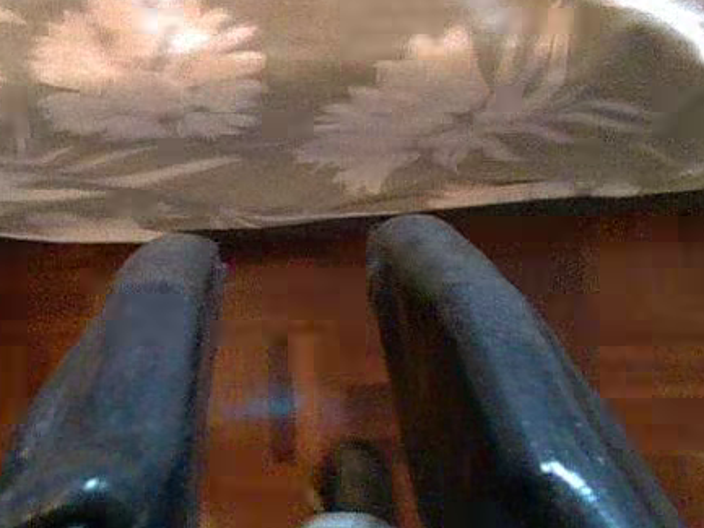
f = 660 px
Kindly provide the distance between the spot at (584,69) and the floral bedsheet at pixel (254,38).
approx 17.1cm
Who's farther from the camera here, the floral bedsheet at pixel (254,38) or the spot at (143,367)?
It would be the floral bedsheet at pixel (254,38).
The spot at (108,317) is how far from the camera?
Maybe 6.8cm.
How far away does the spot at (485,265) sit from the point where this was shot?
About 8.2cm.
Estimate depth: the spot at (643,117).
Somewhere near 40.1cm.
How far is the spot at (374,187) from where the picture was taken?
Roughly 49.1cm from the viewpoint.
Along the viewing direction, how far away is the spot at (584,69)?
34.4cm.
